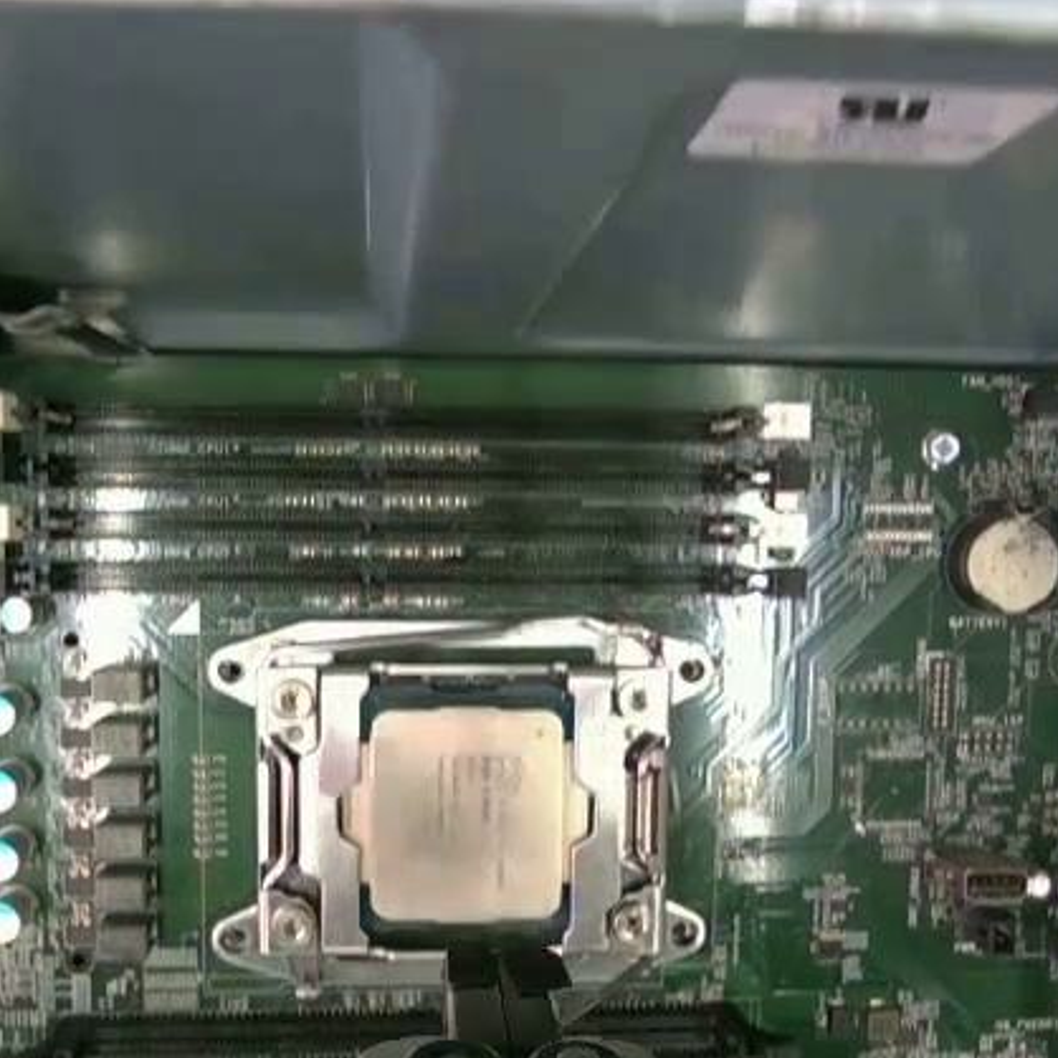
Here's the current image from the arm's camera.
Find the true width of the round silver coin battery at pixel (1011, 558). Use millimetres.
21

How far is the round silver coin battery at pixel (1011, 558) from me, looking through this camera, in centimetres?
20.5

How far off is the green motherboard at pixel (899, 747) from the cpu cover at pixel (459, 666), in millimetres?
96

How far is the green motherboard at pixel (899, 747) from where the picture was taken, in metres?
0.213

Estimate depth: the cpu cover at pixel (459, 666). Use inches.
7.9

